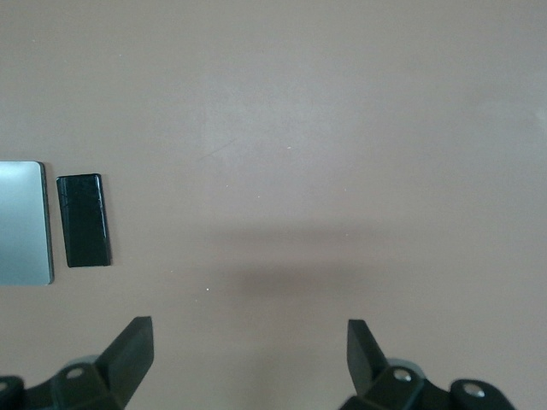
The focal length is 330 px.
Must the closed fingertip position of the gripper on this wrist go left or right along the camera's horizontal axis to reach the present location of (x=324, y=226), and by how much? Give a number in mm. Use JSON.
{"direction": "right", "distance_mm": 93}

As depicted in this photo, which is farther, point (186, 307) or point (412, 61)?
point (186, 307)

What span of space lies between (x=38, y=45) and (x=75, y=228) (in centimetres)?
29.9

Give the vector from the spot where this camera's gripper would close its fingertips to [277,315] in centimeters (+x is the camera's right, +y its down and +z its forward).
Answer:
(1.4, 13.1, 41.1)

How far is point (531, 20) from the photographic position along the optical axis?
51.7 cm

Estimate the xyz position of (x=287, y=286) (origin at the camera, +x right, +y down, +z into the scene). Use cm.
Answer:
(2.0, 13.8, 56.9)

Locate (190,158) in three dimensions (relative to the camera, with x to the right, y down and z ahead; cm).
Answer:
(-14.1, -7.9, 54.5)

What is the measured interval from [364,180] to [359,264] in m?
0.143

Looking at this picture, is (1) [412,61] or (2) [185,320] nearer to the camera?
(1) [412,61]

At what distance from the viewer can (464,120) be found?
0.536 m

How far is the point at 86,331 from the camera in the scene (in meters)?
0.578

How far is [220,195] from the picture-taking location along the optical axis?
0.552 m

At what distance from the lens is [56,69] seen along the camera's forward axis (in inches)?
20.80

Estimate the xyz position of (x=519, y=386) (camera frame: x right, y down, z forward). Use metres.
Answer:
(0.434, 0.321, 0.585)

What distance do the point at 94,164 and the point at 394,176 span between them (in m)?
0.498

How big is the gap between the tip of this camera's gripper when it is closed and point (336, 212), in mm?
410

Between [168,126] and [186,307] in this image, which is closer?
[168,126]

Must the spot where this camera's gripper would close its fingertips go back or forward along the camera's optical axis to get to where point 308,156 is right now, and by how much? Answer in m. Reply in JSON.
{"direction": "forward", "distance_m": 0.381}

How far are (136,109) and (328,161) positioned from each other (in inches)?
12.81

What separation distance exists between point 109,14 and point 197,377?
24.63 inches

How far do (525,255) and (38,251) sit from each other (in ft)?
2.717

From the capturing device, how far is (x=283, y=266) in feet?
1.853

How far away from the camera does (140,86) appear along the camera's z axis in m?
0.531

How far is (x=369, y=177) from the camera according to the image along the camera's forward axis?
1.798 ft

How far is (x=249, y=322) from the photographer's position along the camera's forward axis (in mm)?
576
